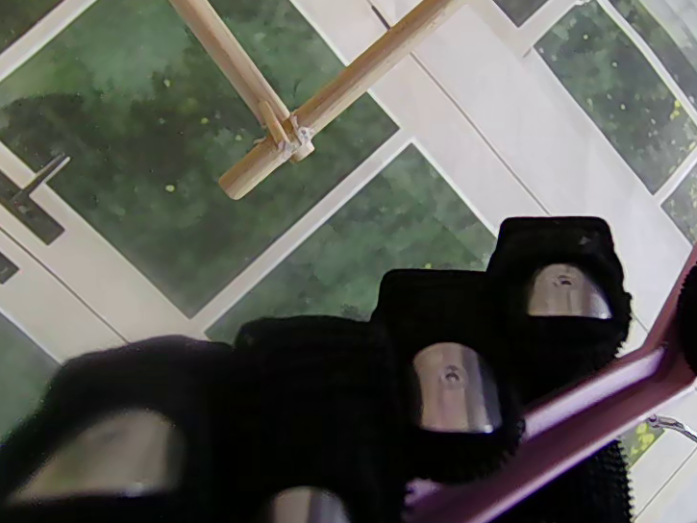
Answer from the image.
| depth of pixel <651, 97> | 41.9 cm. |
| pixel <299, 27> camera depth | 38.4 cm. |
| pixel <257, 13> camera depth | 38.1 cm. |
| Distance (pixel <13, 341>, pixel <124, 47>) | 22.0 cm. |
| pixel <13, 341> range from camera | 40.7 cm. |
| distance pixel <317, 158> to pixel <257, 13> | 10.9 cm. |
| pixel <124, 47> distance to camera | 38.1 cm. |
